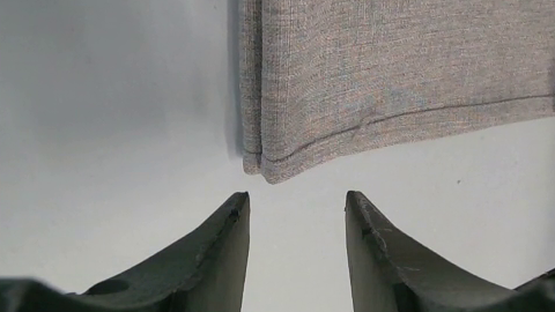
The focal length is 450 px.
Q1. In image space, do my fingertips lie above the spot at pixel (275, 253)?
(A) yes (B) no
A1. (A) yes

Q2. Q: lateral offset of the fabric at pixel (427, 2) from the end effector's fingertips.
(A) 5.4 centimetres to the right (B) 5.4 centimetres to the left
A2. (A) 5.4 centimetres to the right

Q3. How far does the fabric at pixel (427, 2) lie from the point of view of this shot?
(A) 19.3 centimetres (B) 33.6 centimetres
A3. (A) 19.3 centimetres

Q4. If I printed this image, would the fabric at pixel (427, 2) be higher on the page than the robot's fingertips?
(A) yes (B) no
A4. (A) yes

